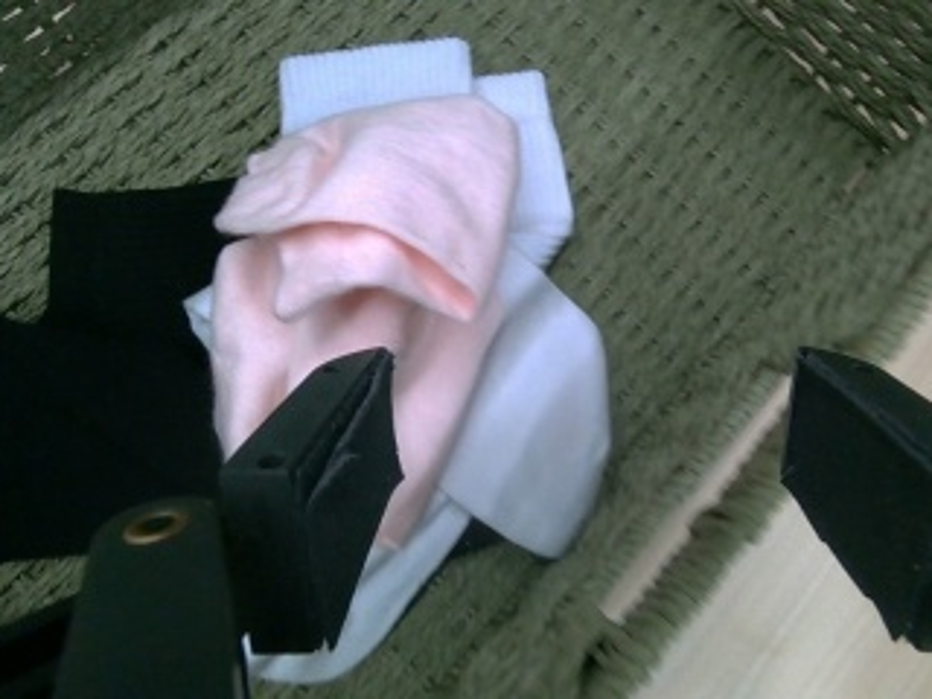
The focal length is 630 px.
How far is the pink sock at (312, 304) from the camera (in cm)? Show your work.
Real size ≈ 8.3 cm
Opposite edges: (215, 291), (492, 330)
Size in the image = sqrt((492 - 215)^2 + (330 - 291)^2) = 280 px
Distance from the camera = focal length * real size / size in the image = 630 * 8.3 / 280 = 18.7 cm
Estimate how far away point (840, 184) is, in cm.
27.0
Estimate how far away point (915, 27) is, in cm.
22.6
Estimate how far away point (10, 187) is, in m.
0.21
